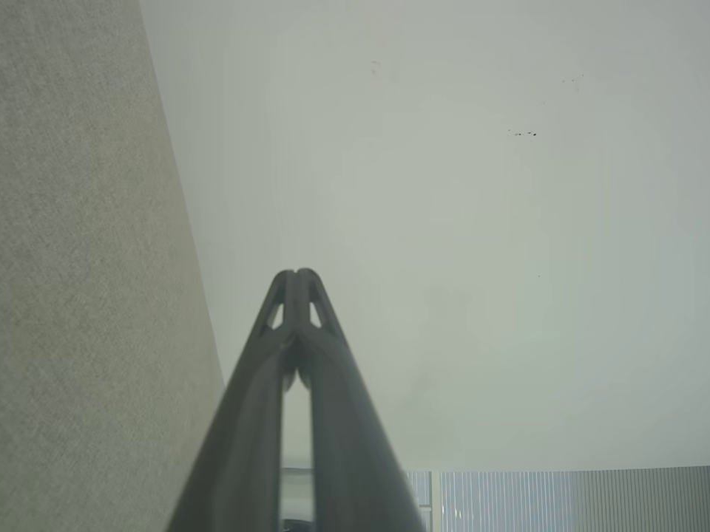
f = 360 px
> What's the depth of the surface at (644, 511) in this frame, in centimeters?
The camera is 125.5 centimeters from the surface at (644, 511).
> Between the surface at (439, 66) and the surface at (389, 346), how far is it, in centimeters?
I'd say 61.3 centimeters.
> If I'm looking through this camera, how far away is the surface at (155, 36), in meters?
Around 0.468 meters.
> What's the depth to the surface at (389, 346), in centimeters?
Its depth is about 90.6 centimeters.
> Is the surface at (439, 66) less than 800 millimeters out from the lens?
yes
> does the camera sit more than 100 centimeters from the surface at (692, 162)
no
